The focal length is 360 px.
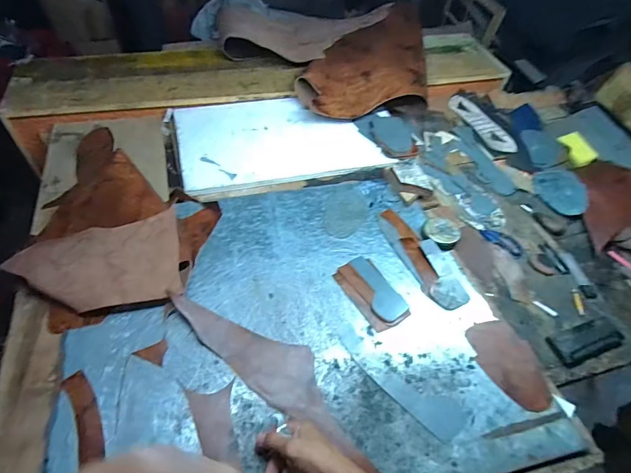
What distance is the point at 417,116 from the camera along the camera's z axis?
114.7 cm

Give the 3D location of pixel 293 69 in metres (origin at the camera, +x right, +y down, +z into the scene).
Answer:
(-0.070, -0.505, 1.088)

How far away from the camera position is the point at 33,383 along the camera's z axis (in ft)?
1.699

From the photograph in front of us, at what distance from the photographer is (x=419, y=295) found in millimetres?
716

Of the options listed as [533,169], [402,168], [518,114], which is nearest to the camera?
[402,168]

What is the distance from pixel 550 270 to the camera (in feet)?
2.719

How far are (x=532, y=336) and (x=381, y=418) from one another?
35.2 centimetres

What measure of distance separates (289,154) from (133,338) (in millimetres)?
577

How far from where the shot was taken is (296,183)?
89.5 cm

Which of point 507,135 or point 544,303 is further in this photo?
point 507,135

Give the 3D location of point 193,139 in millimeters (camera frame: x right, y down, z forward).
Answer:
(-321, -253, 914)

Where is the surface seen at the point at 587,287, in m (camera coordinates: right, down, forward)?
(0.560, 0.106, 0.813)

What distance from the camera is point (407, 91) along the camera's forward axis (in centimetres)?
98.8

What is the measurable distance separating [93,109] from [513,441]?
1186 mm

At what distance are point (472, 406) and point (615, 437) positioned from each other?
1.281 meters

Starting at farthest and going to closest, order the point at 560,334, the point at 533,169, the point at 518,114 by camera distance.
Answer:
the point at 518,114
the point at 533,169
the point at 560,334

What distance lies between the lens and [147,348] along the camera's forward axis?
0.581 metres

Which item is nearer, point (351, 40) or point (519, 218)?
point (519, 218)

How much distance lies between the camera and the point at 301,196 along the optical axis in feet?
2.835

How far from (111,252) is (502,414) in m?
0.711

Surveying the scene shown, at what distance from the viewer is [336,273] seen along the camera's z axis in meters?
0.729

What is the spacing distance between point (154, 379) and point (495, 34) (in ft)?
5.202

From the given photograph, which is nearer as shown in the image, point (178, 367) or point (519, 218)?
point (178, 367)
